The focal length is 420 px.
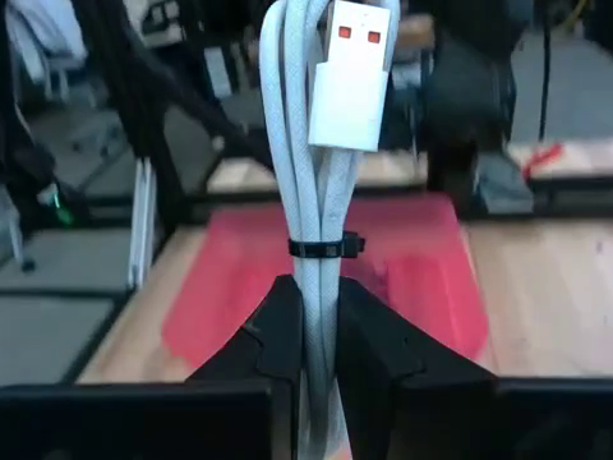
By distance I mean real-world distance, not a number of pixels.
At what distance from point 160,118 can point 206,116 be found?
0.063 meters

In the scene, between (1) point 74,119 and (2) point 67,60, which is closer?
(2) point 67,60

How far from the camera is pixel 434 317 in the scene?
0.387 m

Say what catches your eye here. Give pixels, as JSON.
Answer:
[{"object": "bundled white USB cable", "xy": [309, 192]}, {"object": "dark tie", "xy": [312, 245]}]

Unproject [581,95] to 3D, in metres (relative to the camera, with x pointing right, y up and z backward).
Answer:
(1.627, 0.799, -2.531)

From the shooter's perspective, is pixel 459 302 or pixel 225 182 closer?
pixel 459 302

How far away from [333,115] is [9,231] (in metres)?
2.692

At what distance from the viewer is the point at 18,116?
551 mm

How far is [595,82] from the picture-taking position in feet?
8.642

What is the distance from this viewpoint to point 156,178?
0.522 metres

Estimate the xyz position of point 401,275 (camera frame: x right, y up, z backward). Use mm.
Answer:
(97, -46, -435)

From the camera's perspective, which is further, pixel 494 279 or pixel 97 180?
pixel 97 180

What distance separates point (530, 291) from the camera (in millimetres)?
397

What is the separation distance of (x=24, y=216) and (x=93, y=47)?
1.070 ft

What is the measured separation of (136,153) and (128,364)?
0.837ft

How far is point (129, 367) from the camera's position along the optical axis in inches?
15.33

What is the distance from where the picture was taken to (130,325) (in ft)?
1.425

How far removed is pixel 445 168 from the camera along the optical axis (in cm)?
46.3
